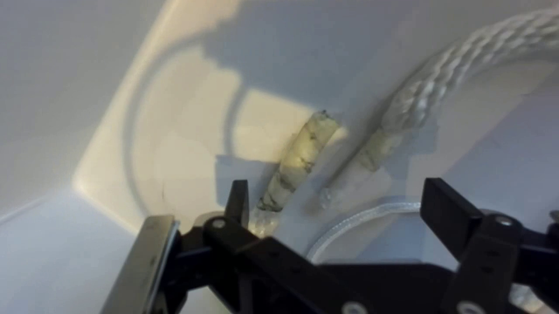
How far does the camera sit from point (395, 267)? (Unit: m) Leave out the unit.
0.094
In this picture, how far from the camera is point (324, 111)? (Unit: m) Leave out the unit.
0.175
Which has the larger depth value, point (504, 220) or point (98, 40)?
point (98, 40)
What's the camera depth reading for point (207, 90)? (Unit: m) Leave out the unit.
0.181
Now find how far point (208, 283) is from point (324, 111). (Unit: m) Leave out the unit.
0.105
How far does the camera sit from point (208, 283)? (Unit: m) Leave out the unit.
0.116
